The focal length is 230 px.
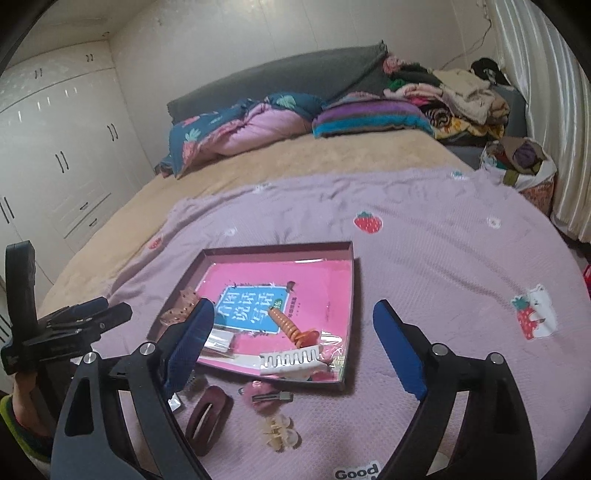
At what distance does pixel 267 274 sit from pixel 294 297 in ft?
0.26

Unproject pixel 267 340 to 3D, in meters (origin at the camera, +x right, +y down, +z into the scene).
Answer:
(-0.036, 0.134, 0.290)

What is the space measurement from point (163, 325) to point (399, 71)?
2.00m

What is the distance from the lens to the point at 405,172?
1.883 feet

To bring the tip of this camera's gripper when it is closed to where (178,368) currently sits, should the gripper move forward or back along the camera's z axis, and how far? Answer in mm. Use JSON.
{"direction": "back", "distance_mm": 57}

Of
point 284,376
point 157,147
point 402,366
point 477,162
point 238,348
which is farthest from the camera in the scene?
point 157,147

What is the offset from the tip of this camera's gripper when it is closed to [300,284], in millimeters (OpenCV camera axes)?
(9, 30, 231)

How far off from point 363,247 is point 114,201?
8.653 feet

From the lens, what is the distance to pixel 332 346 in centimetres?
26.1

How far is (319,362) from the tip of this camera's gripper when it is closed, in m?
0.13

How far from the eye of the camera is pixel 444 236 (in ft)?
1.12

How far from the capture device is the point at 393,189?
50.9 centimetres

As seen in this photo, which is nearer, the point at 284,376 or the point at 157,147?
the point at 284,376

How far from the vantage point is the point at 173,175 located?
1.38 m

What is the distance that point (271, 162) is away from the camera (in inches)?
36.80

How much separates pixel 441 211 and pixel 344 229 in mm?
216

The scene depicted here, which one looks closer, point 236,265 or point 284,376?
point 284,376

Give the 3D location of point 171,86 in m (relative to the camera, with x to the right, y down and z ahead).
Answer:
(-1.337, -1.714, 1.776)

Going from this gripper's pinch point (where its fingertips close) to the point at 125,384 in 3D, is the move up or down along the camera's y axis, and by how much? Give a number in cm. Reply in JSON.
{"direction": "down", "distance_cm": 1.8}

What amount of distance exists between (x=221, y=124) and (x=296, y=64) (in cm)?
103.5

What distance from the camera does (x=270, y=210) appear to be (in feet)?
1.85

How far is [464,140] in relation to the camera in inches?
43.00

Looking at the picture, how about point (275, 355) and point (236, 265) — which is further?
point (236, 265)

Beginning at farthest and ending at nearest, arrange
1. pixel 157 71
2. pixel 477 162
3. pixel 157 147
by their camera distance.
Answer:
1. pixel 157 147
2. pixel 157 71
3. pixel 477 162

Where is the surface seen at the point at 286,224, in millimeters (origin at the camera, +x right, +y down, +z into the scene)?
(-15, -40, 495)

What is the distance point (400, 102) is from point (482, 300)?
3.659ft

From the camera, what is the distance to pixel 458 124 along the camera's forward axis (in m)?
1.06
